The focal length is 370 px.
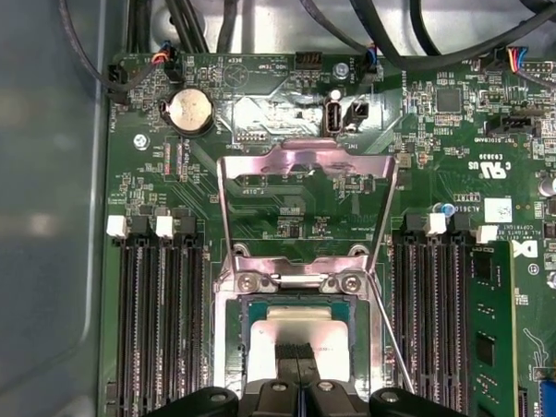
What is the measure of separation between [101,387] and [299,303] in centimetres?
9.7

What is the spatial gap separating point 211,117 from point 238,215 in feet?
0.153

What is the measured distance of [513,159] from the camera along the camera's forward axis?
0.573ft

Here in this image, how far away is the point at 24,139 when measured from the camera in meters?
0.117

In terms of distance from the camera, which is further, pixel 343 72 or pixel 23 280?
pixel 343 72

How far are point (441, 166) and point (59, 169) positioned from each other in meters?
0.164

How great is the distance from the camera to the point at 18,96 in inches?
4.50

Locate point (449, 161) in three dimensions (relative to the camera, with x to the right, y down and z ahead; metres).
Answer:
(0.081, -0.022, 0.174)

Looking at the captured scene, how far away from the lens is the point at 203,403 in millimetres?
93

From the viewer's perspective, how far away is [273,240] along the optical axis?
170 mm

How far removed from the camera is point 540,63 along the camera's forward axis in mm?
178

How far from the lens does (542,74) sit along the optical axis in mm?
178

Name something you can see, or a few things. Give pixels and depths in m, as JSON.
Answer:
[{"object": "load plate", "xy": [303, 162], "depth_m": 0.121}, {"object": "socket", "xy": [229, 333], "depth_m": 0.165}]

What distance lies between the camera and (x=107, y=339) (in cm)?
16.3

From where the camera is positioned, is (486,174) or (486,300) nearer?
(486,300)

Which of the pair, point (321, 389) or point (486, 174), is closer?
point (321, 389)

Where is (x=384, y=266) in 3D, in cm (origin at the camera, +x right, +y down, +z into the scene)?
(4.9, 2.6, 16.9)

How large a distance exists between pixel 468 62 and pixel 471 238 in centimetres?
8.6
